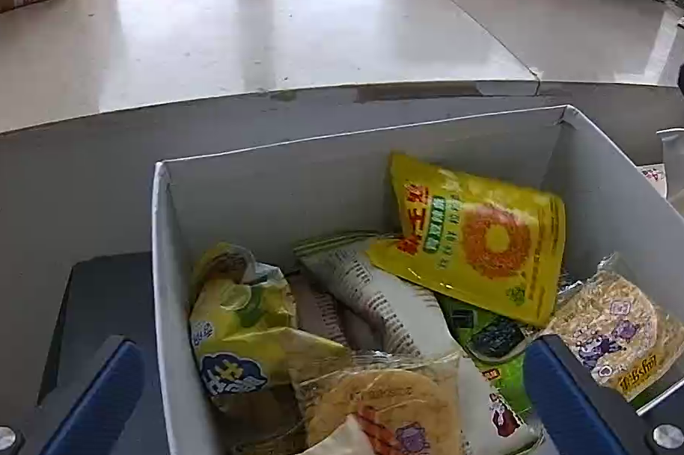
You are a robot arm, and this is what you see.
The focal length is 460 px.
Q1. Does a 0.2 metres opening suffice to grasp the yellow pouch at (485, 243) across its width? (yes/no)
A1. yes

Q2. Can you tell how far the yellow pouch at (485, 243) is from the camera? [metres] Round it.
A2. 0.27 metres

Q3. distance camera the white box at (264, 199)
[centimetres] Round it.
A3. 28 centimetres

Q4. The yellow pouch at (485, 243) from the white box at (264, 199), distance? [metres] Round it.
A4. 0.14 metres

